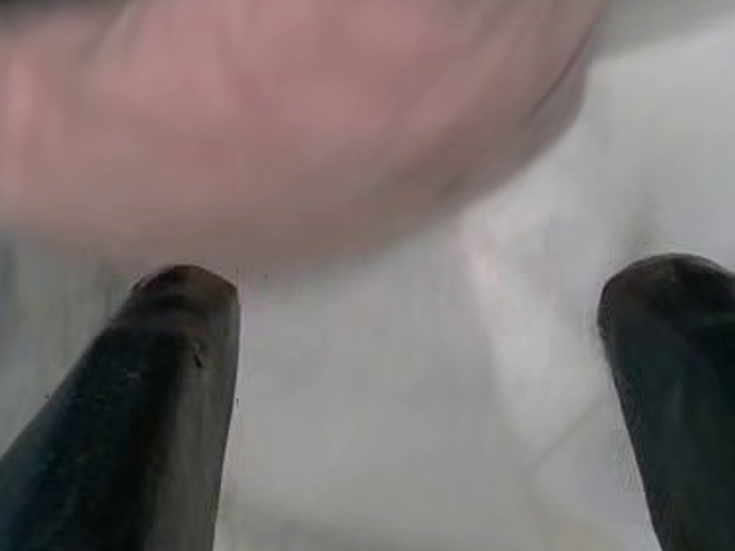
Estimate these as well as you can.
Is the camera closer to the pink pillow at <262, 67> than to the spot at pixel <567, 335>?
yes
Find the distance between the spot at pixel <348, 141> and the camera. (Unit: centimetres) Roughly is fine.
41 centimetres, roughly.
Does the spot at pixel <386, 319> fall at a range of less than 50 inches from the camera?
yes
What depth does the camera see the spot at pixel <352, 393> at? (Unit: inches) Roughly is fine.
28 inches.
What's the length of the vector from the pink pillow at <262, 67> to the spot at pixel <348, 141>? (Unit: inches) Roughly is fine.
Best guess: 2 inches.
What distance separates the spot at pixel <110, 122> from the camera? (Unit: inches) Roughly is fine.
Approximately 16 inches.
